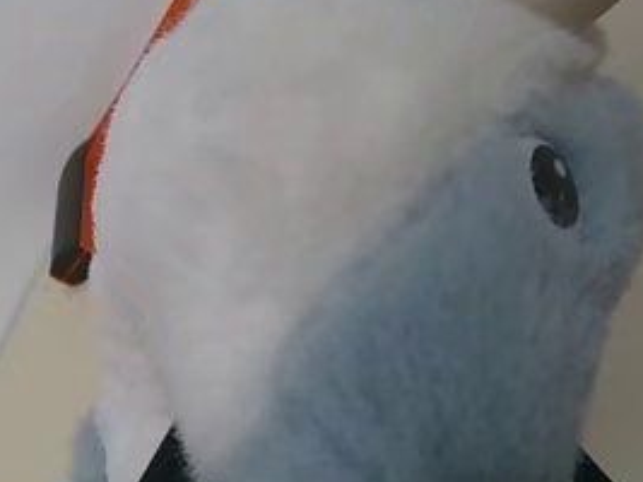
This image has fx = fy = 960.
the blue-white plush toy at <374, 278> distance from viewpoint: 6.4 centimetres
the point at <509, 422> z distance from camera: 6.4 centimetres
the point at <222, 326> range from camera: 6.6 centimetres
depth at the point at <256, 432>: 6.3 centimetres
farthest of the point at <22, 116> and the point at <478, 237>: the point at <22, 116>
